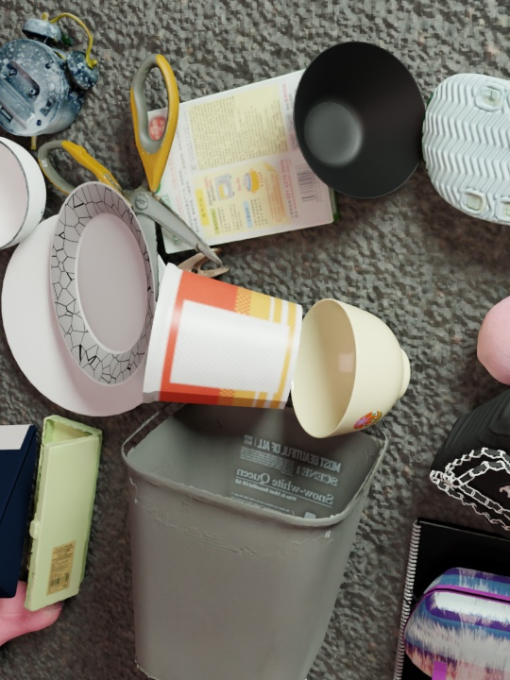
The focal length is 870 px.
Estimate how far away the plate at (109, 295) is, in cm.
80.8
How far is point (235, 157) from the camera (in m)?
0.767
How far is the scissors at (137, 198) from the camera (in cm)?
79.8
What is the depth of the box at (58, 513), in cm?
92.1
